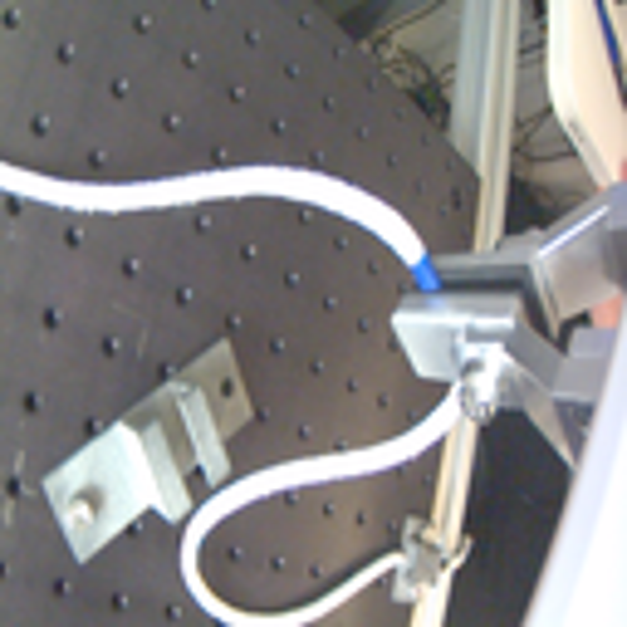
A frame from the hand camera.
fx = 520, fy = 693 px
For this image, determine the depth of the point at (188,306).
215 mm
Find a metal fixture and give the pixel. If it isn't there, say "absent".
(159,448)
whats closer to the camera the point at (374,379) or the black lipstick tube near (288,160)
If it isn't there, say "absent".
absent
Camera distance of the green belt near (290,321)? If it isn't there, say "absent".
absent
